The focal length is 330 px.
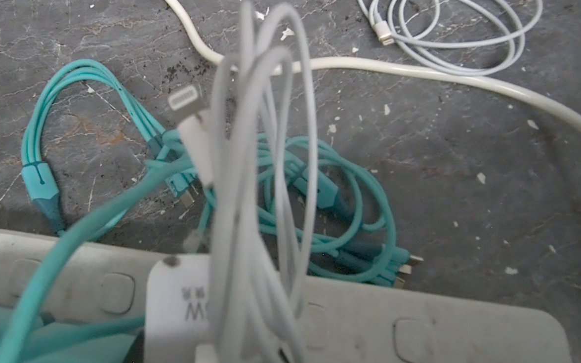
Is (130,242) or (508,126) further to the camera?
(508,126)

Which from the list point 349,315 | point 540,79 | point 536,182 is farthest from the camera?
point 540,79

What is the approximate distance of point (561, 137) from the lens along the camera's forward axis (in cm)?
24.1

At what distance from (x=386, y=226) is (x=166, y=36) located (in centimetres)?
17.7

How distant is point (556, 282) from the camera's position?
21.0 cm

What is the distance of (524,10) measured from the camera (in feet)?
0.89

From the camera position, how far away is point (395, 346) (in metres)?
0.15

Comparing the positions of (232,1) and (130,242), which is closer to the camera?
(130,242)

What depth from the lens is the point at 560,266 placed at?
0.700 ft

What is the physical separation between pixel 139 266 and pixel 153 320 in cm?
7.8

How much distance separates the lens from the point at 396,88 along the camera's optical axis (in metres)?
0.23

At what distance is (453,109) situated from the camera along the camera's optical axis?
0.23 meters

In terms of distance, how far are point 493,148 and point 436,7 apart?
3.77 inches

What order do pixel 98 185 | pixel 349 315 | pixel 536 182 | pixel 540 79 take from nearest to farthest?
1. pixel 349 315
2. pixel 98 185
3. pixel 536 182
4. pixel 540 79

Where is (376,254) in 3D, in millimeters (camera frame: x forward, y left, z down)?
(183, -39, 33)

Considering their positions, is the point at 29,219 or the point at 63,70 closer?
the point at 29,219

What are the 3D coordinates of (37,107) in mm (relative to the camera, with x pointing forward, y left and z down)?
(172, 154, -42)

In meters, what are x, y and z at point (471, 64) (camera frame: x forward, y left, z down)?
(0.248, -0.113, -0.073)

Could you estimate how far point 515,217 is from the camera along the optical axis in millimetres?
218

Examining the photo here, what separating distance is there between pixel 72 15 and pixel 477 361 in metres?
0.29

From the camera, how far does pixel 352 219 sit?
7.59 inches

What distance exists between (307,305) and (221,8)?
19.2cm

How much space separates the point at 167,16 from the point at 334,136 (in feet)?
0.46
